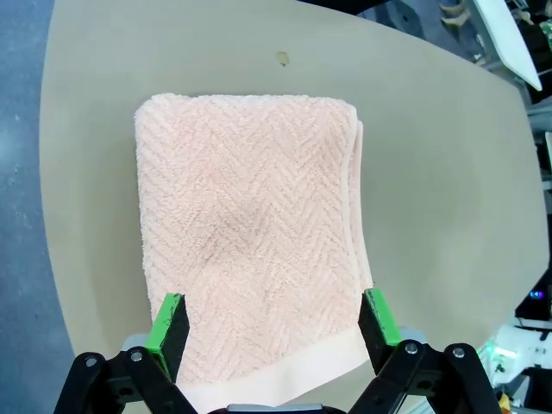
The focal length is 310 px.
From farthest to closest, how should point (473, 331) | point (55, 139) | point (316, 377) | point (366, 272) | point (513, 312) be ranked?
point (513, 312), point (473, 331), point (366, 272), point (316, 377), point (55, 139)

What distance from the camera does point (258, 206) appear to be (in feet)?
0.833

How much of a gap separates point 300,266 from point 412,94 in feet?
1.138

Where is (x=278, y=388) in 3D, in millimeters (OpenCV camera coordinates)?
(3, 155, 245)

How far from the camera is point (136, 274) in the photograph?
0.809ft

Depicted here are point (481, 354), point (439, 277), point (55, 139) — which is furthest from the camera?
point (481, 354)

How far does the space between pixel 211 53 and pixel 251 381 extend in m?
0.317

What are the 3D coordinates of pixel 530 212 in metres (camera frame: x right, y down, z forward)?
(0.711, 0.002, 0.663)

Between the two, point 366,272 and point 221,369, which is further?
point 366,272

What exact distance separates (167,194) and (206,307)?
0.295 feet

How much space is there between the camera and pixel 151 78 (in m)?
0.266

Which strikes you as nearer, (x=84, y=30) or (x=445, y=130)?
(x=84, y=30)

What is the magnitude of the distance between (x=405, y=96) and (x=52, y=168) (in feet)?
1.525

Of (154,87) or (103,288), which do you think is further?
(154,87)

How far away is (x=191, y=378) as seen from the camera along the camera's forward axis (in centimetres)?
21.5

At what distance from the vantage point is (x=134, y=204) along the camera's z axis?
252mm

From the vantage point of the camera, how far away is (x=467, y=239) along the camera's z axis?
0.469 meters

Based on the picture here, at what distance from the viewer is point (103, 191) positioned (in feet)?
0.787

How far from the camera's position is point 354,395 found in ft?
1.102

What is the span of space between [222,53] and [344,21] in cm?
21.1

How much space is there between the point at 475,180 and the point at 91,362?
0.618 m

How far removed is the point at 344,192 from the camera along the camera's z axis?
298 millimetres

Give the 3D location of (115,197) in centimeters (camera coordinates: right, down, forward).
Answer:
(-13.7, -1.3, 24.4)
